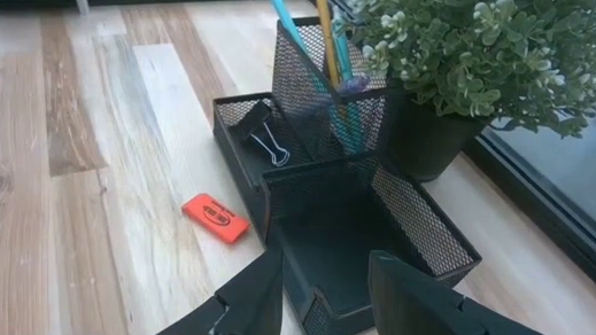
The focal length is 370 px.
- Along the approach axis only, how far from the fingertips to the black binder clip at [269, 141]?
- 8.7 in
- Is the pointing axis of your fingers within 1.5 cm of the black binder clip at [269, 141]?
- no
